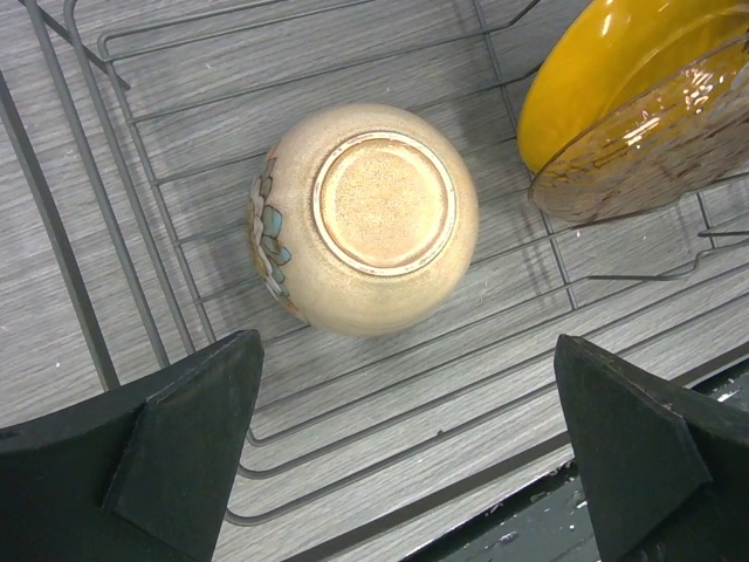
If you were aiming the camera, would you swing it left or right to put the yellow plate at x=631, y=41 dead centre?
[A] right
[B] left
[A] right
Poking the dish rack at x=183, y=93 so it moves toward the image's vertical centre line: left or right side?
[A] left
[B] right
[A] left
